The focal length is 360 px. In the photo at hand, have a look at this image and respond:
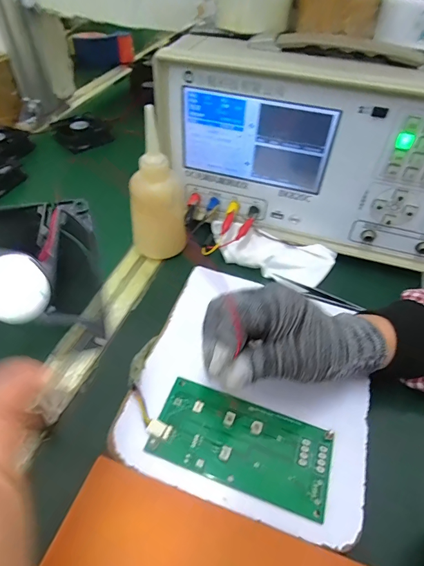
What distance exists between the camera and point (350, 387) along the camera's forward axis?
1.046ft

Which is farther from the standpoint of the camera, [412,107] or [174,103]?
[174,103]

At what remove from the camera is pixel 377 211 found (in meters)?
0.388

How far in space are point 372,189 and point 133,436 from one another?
12.80 inches

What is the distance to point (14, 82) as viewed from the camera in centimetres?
62.5

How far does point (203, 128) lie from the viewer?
390mm

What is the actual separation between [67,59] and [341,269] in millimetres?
675

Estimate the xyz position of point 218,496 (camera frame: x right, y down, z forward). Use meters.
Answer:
(0.004, 0.151, 0.256)

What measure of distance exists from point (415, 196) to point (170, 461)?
335 mm

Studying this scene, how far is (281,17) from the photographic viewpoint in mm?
380

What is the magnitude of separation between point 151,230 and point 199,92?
0.493 feet

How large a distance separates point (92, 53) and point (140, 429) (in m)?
0.933

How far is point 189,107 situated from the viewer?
1.245 feet

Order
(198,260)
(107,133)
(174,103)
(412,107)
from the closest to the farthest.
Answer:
1. (412,107)
2. (174,103)
3. (198,260)
4. (107,133)

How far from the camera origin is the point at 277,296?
0.836 ft

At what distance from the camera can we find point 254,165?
402 millimetres

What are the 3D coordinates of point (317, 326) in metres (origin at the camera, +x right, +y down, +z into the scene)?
(0.073, 0.030, 0.252)

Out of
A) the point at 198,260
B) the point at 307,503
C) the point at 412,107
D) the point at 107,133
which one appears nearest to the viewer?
the point at 307,503

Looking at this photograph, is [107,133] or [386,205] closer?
[386,205]

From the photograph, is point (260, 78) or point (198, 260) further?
point (198, 260)

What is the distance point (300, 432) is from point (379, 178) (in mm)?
255

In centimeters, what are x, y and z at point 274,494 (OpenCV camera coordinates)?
(4.5, 15.1, 25.9)

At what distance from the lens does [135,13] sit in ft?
1.695
